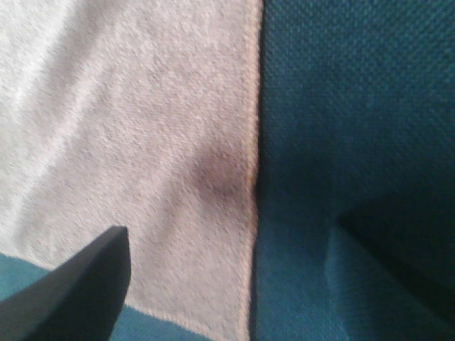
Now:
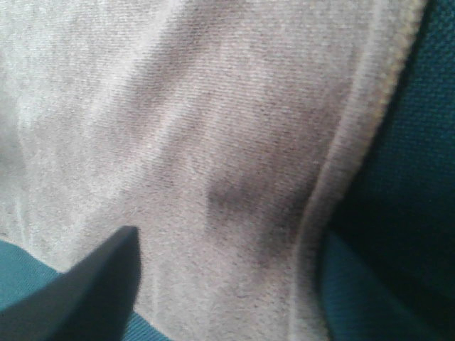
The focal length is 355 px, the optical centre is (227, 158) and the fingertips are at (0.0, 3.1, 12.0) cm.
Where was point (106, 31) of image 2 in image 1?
[21, 23]
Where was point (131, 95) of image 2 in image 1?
[47, 78]
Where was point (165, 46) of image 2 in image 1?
[68, 29]
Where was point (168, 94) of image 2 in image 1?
[77, 73]
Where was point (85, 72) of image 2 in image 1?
[9, 63]
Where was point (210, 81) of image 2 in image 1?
[110, 57]
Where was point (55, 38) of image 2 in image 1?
out of view
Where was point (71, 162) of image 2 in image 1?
[5, 149]
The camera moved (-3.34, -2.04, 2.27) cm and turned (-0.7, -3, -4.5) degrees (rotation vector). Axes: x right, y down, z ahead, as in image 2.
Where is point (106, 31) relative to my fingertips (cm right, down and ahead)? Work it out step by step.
Match in image 1: (21, 23)
Lens distortion: small
Without the rotation = (21, 23) rotated by (0.7, 3, 4.5) degrees = (55, 7)
Shift in x = 55 - 106 = -51 px
Pixels from centre = 55 - 227 = -172 px
Depth = (focal length * move right - pixels from centre * move ahead) / shift = (355 * (-3.34) - (-172) * 2.27) / (-51) = (-1185.7 - (-390.44)) / (-51) = -795.26 / (-51) = 15.6 cm
Right of the camera = (x - centre x) * depth / focal length = (106 - 227) * 15.6 / 355 = -5.3 cm
Down from the camera = (y - centre y) * depth / focal length = (31 - 158) * 15.6 / 355 = -5.6 cm
From the fingertips = (right, down, depth) - fingertips = (-5.3, -5.6, 15.6) - (0.0, 3.1, 12.0) = (-5.3, -8.7, 3.6) cm
Between the fingers? no
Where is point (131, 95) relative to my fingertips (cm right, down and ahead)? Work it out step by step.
Match in image 1: (47, 78)
Lens distortion: small
Without the rotation = (47, 78) rotated by (0.7, 3, 4.5) degrees = (76, 63)
Shift in x = 76 - 131 = -55 px
Pixels from centre = 76 - 227 = -151 px
Depth = (focal length * move right - pixels from centre * move ahead) / shift = (355 * (-3.34) - (-151) * 2.27) / (-55) = (-1185.7 - (-342.77)) / (-55) = -842.93 / (-55) = 15.3 cm
Right of the camera = (x - centre x) * depth / focal length = (131 - 227) * 15.3 / 355 = -4.1 cm
Down from the camera = (y - centre y) * depth / focal length = (95 - 158) * 15.3 / 355 = -2.7 cm
From the fingertips = (right, down, depth) - fingertips = (-4.1, -2.7, 15.3) - (0.0, 3.1, 12.0) = (-4.1, -5.8, 3.3) cm
Between the fingers? no
